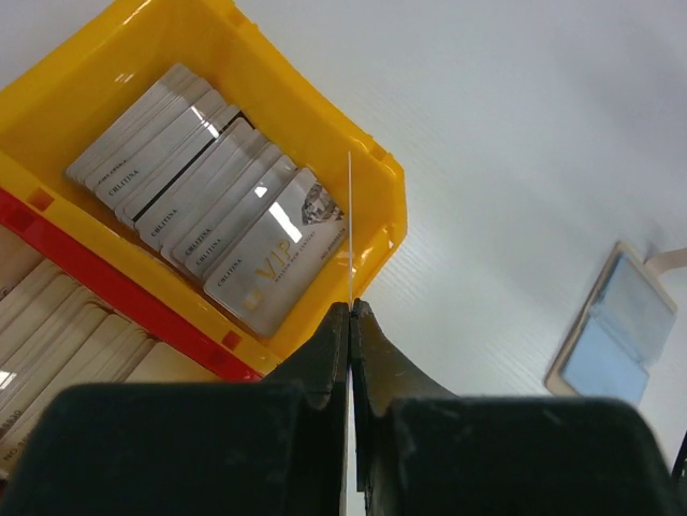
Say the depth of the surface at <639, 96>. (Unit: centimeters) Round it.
Relative to the camera, the surface at <639, 96> sits at a depth of 41cm.
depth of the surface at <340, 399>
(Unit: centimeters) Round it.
The surface at <340, 399> appears at a camera distance of 7cm.
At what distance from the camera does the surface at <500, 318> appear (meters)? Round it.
Relative to the camera, the surface at <500, 318> sits at a depth of 0.33m.
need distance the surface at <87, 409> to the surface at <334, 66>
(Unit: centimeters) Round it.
The estimated distance from the surface at <334, 66> to the surface at <87, 409> is 29cm.
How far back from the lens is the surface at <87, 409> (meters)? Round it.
The depth of the surface at <87, 409> is 0.03m.
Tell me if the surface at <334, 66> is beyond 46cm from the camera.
no
